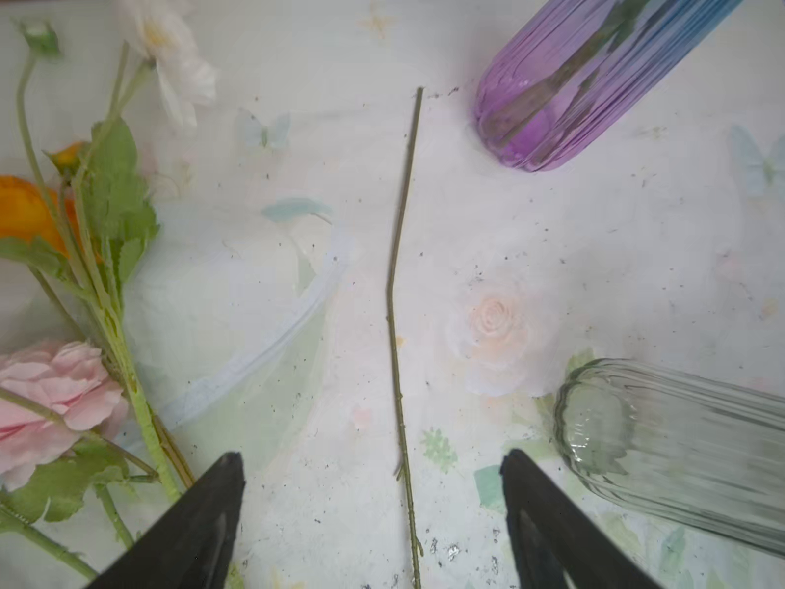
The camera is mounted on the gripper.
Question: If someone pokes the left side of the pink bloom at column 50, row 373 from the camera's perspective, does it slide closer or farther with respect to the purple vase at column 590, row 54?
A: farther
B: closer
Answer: B

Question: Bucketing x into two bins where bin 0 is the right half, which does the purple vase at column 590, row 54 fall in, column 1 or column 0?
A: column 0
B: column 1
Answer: A

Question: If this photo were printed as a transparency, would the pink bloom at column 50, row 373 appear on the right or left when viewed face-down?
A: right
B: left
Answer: A

